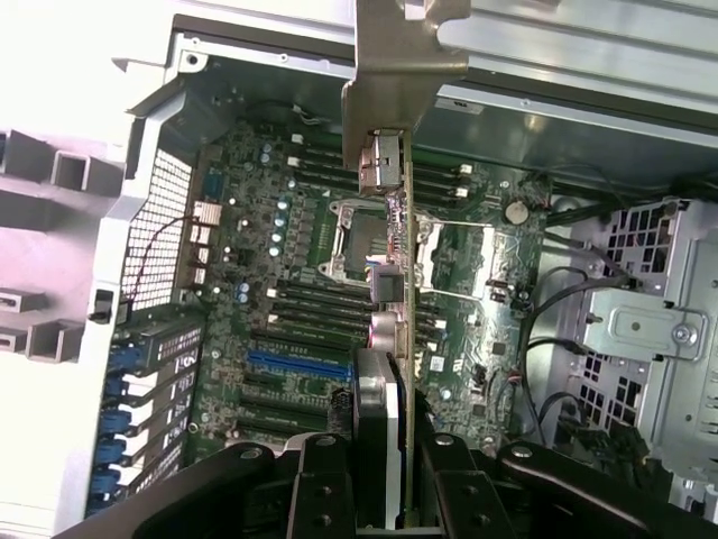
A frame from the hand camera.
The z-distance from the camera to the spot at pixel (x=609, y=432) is 35.4 centimetres.
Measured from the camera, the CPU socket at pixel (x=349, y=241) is 39.2 centimetres away.
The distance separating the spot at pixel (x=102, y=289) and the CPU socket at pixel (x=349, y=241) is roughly 20.3 centimetres.
